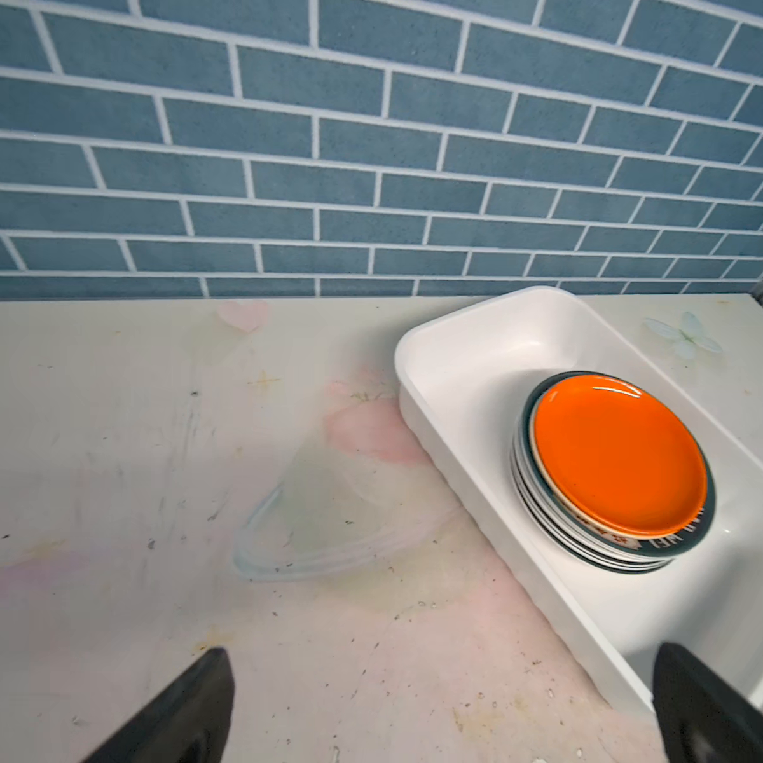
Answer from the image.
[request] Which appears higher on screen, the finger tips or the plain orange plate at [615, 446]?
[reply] the plain orange plate at [615, 446]
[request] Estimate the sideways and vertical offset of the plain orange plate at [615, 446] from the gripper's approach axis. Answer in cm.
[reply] right by 15.7cm and down by 10.1cm
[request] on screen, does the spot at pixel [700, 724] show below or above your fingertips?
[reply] below
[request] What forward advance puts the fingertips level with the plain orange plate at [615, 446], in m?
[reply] 0.258m
